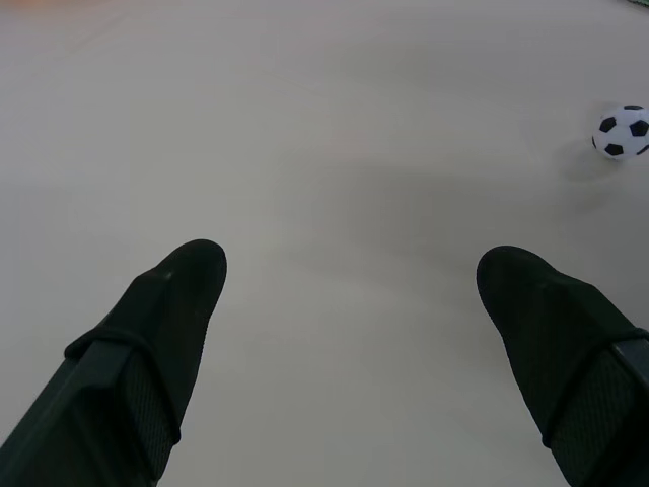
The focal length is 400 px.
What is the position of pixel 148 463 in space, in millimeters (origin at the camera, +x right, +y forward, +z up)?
(-29, 65, -36)

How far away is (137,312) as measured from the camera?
67 millimetres

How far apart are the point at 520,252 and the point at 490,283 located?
11 millimetres

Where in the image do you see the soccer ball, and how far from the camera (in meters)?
[622, 132], 0.165 meters

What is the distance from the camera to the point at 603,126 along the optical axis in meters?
0.169

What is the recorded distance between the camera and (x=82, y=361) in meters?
0.060

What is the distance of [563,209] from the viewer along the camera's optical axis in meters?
0.176

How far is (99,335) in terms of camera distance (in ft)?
0.206

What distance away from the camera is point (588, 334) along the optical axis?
6.6cm

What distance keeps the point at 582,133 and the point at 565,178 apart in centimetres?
2.8

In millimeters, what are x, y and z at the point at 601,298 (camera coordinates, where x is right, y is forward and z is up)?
(50, 71, -10)

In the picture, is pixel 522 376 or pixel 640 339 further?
pixel 522 376

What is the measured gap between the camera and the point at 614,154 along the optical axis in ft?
0.557

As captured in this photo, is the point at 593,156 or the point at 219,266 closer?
the point at 219,266

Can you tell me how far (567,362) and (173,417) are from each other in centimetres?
7.0

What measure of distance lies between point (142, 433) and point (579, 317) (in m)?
0.075

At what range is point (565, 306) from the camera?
0.232 ft
